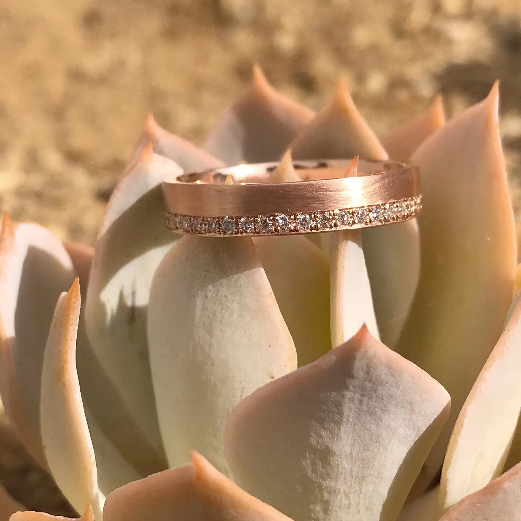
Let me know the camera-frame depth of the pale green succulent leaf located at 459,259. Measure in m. The depth is 0.06 m.
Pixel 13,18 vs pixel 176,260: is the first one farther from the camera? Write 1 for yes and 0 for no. 1
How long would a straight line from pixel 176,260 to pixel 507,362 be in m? Straight line: 0.02 m.
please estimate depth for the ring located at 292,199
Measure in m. It's roughly 0.06 m from the lens.
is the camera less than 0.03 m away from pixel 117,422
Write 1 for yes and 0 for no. 0
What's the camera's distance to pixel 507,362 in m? Looks like 0.05 m.
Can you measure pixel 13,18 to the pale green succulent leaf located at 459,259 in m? Roughly 0.05 m in a straight line.
